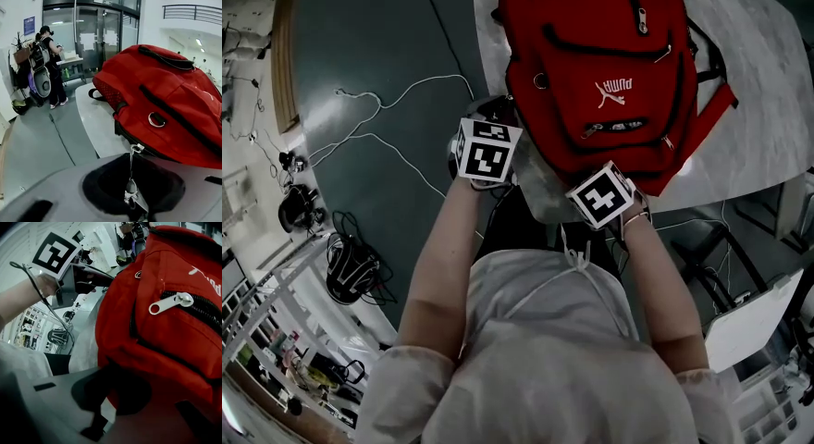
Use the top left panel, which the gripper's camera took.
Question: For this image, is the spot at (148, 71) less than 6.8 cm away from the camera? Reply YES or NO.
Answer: NO.

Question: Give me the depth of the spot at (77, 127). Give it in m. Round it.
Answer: Around 1.24 m.

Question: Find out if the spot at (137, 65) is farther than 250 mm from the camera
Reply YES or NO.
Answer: NO.

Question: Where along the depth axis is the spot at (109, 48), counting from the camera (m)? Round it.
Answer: Around 2.68 m.

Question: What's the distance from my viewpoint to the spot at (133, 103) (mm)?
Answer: Around 142 mm.

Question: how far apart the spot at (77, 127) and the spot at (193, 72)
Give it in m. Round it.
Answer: Around 1.36 m.

